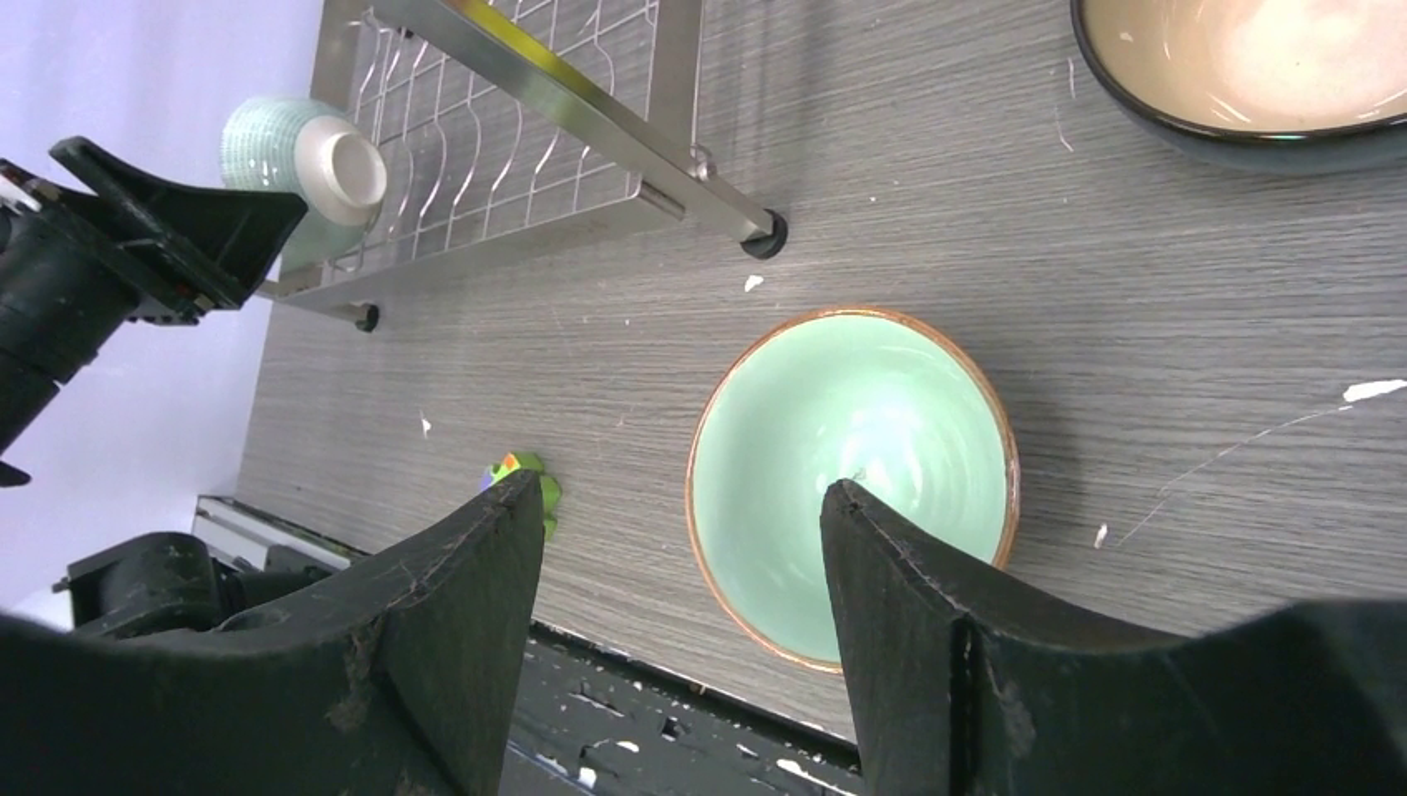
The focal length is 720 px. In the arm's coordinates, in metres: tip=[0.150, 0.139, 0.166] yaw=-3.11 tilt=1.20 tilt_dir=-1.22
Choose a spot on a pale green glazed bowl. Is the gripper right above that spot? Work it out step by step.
Pale green glazed bowl: at (851, 398)
Spot straight below the gripper: (950, 525)
Error right in the picture: about -0.024 m
Error up in the picture: about 0.047 m
Picture right, in the arm's axes = (cos(yaw), sin(yaw)) = (cos(-3.11), sin(-3.11)) = (-1.000, -0.032)
Picture up, in the arm's axes = (-sin(yaw), cos(yaw)) = (0.032, -1.000)
Move = error right * picture right + error up * picture up = -0.024 * (-1.000, -0.032) + 0.047 * (0.032, -1.000) = (0.026, -0.046) m
New position = tip + move = (0.150, 0.139) + (0.026, -0.046) = (0.176, 0.093) m
Distance to move = sqrt(0.026^2 + (-0.046)^2) = 0.053 m
Lined up (within 0.02 m)? 0.053 >= 0.02, so no
